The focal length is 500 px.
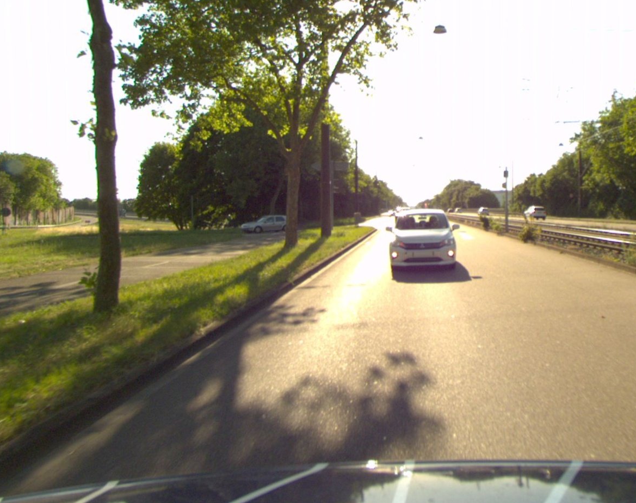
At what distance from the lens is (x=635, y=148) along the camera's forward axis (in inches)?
1737

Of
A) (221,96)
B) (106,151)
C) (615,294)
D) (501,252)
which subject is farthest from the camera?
(221,96)

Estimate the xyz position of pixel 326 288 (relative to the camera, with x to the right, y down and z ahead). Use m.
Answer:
(0.30, 0.77, 10.68)

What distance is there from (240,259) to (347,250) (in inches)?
160

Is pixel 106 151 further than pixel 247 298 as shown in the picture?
No

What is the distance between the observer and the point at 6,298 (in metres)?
11.4

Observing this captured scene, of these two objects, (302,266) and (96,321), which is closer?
(96,321)

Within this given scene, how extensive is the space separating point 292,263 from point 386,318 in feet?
22.1

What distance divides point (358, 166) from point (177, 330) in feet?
225

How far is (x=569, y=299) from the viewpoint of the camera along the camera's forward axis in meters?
7.90

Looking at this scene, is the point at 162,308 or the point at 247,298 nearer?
the point at 162,308

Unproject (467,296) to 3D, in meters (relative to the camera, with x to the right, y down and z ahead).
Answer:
(2.78, 0.82, 8.77)

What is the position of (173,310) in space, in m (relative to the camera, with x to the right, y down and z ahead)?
(-1.98, 0.82, 7.85)

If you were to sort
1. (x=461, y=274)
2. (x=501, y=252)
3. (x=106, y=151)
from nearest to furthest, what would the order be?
(x=106, y=151), (x=461, y=274), (x=501, y=252)

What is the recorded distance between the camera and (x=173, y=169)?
213 feet

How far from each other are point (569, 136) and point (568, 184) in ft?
56.5

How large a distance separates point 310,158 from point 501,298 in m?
43.3

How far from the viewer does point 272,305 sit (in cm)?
885

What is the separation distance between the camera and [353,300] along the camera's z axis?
360 inches

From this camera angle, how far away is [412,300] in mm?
8790

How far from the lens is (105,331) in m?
6.91

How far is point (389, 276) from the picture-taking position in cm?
1202

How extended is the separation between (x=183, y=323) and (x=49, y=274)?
9167mm
